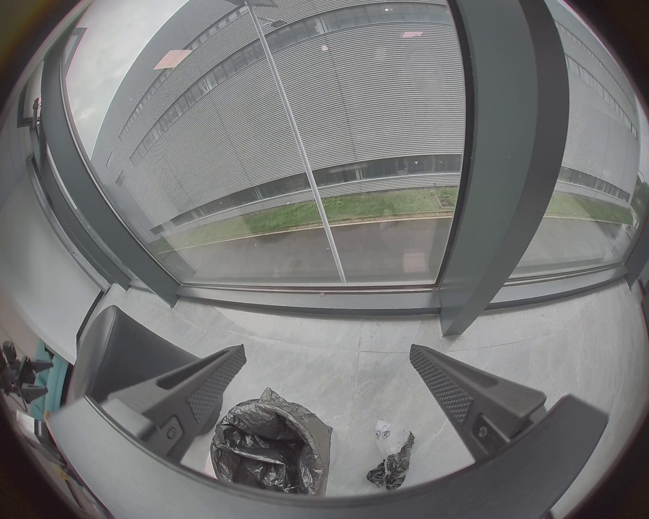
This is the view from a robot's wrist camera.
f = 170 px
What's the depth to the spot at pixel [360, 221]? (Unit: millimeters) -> ~435 millimeters
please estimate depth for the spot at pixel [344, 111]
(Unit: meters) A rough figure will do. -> ~0.26 meters
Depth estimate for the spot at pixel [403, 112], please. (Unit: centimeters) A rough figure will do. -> ~24 centimeters
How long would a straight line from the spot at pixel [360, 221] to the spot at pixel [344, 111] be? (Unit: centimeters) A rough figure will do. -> ~25 centimeters
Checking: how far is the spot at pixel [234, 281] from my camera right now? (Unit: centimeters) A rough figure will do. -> ~79 centimeters
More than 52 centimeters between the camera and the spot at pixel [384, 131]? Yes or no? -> no
